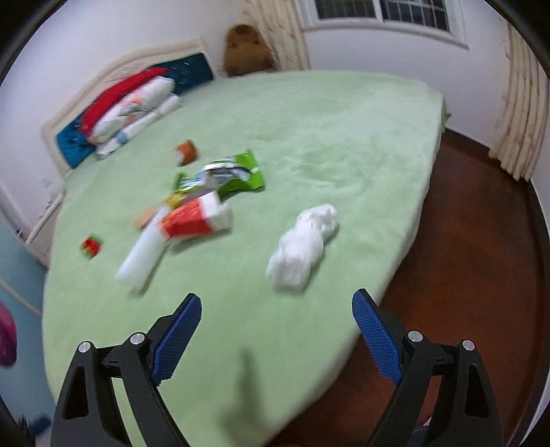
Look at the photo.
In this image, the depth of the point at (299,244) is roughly 167 mm.
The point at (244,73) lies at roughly 1638 mm from the camera.
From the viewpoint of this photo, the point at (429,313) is 535 mm away.
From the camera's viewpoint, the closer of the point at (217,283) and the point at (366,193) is the point at (217,283).
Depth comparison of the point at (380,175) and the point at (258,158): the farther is the point at (258,158).
